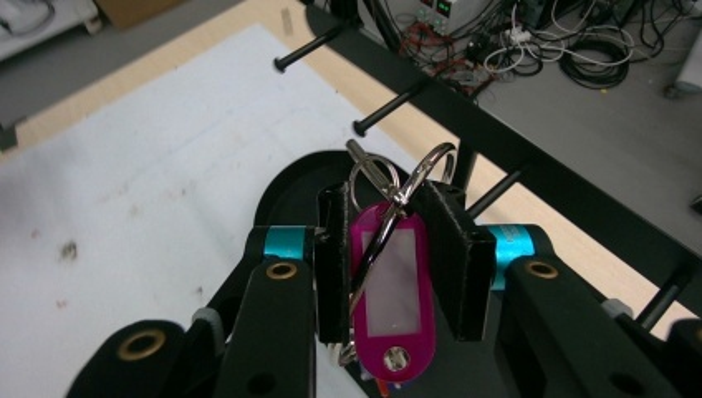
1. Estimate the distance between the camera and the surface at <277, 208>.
36.5 centimetres
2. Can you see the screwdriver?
No
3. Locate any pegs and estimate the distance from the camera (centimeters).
<389, 108>, 17.7 centimetres
